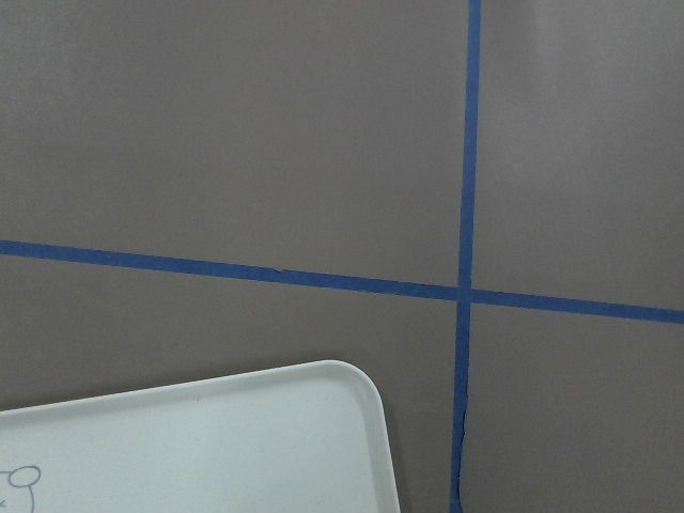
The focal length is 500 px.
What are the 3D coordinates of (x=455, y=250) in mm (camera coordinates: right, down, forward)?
(82, -6, 361)

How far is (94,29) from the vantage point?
377mm

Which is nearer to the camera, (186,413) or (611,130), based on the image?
(186,413)

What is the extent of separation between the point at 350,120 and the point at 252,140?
7.5 cm

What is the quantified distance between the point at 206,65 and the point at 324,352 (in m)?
0.232

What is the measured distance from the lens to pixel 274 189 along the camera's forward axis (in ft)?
1.181

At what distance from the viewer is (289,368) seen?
32.7cm

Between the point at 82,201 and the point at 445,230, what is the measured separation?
258mm

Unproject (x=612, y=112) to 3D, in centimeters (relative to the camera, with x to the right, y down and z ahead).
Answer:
(21.6, -11.7, 39.6)

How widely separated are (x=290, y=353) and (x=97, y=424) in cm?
12.9

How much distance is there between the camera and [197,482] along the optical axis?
1.028 feet

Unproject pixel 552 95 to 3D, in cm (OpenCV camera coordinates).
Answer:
(16.6, -13.0, 39.5)

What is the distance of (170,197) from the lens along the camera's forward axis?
35.3cm

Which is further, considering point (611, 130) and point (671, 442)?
point (611, 130)

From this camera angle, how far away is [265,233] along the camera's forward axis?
35.3 centimetres

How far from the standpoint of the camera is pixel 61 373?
0.322 m

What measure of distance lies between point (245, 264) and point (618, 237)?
277 millimetres

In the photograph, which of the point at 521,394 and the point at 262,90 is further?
the point at 262,90

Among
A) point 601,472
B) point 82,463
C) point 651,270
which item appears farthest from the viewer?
point 651,270

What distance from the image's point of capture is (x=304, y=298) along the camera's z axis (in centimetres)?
34.4

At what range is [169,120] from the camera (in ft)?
1.198

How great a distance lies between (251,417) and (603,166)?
12.61 inches

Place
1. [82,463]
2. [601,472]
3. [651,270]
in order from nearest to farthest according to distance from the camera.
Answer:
[82,463] < [601,472] < [651,270]
